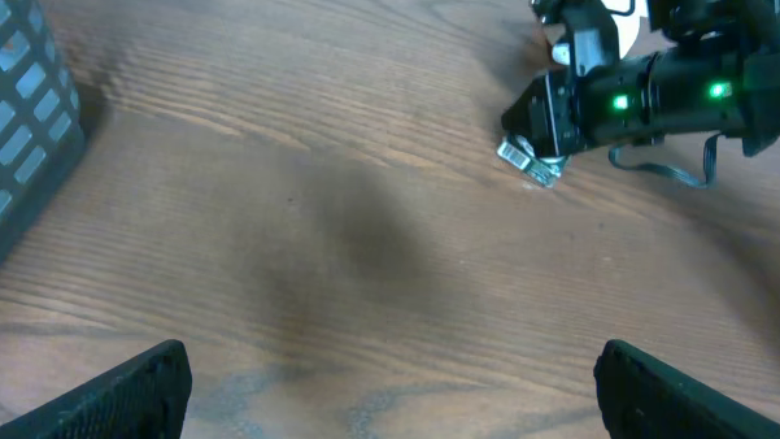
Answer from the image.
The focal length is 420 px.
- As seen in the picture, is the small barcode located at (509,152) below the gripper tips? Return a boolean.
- false
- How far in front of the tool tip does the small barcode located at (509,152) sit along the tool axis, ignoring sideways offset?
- 13.2 in
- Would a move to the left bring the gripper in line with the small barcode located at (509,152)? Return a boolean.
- false
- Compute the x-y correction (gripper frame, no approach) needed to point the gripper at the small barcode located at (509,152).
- 4.7 in to the right, 2.2 in down
